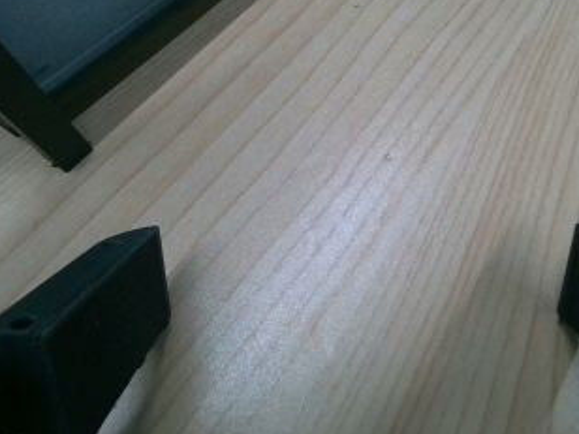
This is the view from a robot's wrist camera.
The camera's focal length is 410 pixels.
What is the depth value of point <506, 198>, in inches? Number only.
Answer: 4.3
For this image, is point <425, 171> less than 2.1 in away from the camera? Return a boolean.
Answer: false
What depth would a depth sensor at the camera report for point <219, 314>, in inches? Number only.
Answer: 4.0
